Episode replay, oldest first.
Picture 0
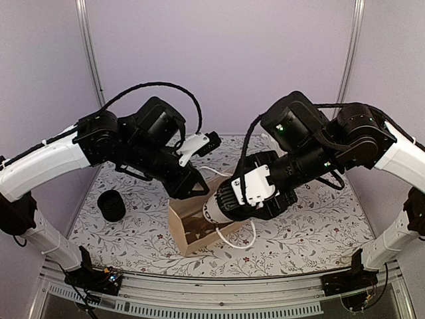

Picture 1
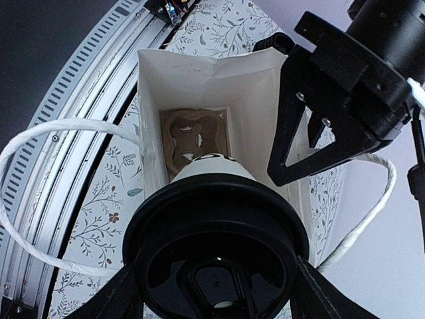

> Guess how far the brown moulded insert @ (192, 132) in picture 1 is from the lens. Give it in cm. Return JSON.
{"result_cm": 39.2}
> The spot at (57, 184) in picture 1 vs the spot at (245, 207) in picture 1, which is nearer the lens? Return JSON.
{"result": "spot at (245, 207) in picture 1"}
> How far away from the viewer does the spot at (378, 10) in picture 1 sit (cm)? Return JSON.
{"result_cm": 7.7}
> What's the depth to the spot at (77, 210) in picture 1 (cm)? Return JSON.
{"result_cm": 31.3}
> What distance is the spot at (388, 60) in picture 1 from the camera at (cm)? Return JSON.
{"result_cm": 8.1}
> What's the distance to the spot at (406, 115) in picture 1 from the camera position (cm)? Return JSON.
{"result_cm": 8.3}
